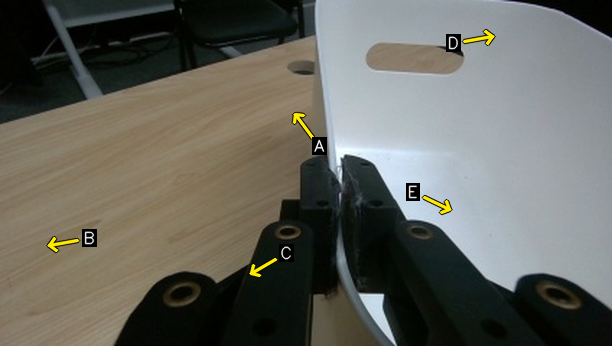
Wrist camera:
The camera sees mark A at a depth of 37.5 cm.
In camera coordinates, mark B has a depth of 23.3 cm.
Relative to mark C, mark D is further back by 19.2 cm.
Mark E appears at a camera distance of 26.9 cm.
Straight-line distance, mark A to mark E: 20.1 cm.
